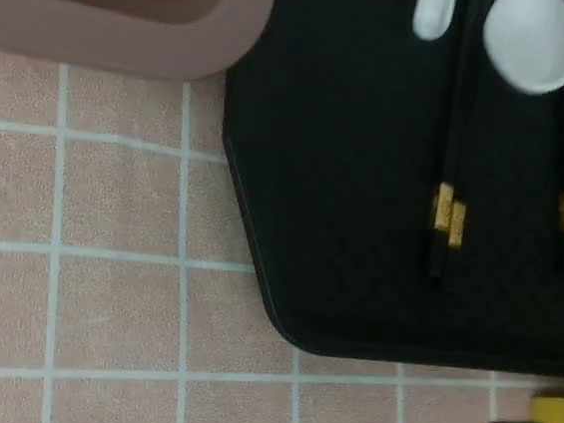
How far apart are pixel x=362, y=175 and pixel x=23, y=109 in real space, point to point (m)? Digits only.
0.134
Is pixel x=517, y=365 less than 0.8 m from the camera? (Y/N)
Y
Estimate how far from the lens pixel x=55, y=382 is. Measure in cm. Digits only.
28.2
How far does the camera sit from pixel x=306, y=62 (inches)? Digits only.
13.9
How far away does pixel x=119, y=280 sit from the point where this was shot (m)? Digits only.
0.300
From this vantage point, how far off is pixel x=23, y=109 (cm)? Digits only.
29.4
